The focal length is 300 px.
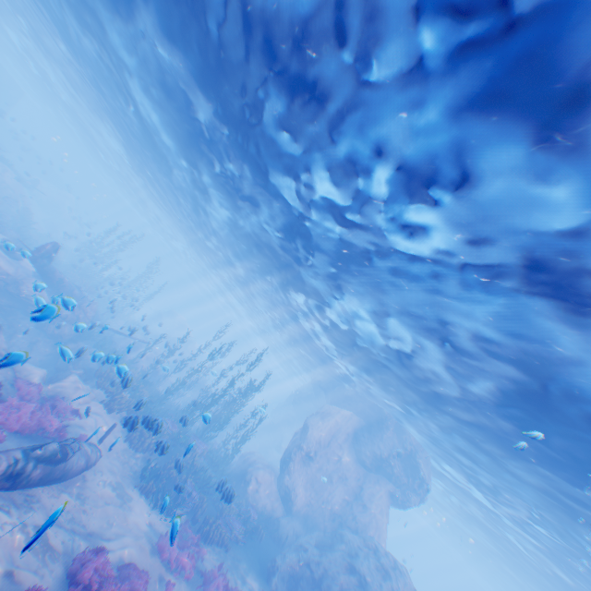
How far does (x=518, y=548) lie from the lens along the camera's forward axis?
78.5ft

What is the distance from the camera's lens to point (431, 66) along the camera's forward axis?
18.4ft

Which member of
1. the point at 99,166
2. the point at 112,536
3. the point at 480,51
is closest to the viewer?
the point at 480,51

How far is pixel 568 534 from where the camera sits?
1530 centimetres

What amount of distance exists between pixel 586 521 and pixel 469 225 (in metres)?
15.5

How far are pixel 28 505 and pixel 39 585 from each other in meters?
3.05

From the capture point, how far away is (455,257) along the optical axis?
832 cm

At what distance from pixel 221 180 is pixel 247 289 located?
16.9 metres

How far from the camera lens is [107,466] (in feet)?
40.1

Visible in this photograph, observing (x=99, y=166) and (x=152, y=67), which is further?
(x=99, y=166)

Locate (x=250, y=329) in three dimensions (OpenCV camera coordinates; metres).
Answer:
(-8.43, 6.34, 55.59)

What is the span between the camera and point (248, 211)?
674 inches

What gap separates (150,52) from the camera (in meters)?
12.9

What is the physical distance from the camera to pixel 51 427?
1062cm

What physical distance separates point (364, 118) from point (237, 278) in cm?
2627

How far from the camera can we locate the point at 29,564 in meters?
6.24

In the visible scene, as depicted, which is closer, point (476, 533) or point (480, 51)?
point (480, 51)

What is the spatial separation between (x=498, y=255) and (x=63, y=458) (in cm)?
1402

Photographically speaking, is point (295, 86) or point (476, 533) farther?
point (476, 533)

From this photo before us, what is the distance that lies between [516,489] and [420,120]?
1989 centimetres

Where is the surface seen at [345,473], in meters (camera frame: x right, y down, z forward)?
(3.77, 13.31, 22.12)

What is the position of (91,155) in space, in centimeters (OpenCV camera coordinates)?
(-3587, -2465, 5206)

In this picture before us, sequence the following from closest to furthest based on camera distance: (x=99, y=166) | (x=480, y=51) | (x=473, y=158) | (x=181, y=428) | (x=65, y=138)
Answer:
1. (x=480, y=51)
2. (x=473, y=158)
3. (x=181, y=428)
4. (x=99, y=166)
5. (x=65, y=138)
